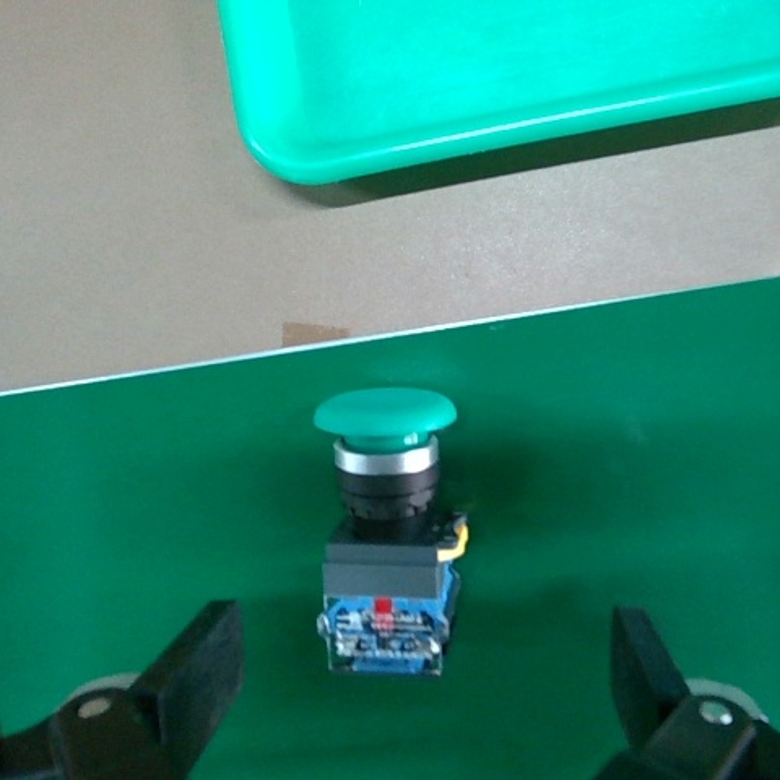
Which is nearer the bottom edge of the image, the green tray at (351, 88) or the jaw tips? the jaw tips
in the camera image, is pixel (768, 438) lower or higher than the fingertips higher
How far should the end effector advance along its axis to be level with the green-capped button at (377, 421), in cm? 2.1
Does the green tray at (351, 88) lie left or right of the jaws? left
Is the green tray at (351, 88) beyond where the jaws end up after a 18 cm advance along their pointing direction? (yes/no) no
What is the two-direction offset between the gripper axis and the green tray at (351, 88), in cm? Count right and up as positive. -3.8, 17.3
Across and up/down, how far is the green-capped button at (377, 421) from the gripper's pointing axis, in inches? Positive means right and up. -0.6, 1.9
